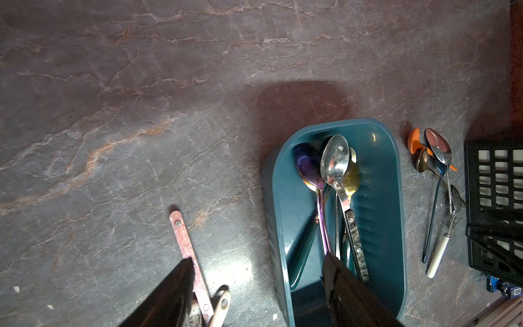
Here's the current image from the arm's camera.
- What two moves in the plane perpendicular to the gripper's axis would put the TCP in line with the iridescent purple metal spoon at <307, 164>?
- 6.1 cm right, then 2.0 cm down
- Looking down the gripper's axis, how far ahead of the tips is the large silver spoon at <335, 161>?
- 13.3 cm
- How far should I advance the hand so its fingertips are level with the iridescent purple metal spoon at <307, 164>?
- 14.6 cm
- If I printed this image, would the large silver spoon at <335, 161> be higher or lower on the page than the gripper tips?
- Higher
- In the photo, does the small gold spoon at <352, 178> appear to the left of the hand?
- Nope
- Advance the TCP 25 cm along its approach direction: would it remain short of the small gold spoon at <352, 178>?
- Nope
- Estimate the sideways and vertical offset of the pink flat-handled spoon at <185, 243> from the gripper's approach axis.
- 7.7 cm left, then 6.9 cm down
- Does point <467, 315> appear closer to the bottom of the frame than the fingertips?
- Yep
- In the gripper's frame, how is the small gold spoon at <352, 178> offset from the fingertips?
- 12.6 cm right, then 4.3 cm down, then 15.1 cm forward
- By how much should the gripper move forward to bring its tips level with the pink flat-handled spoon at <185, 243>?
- 7.3 cm
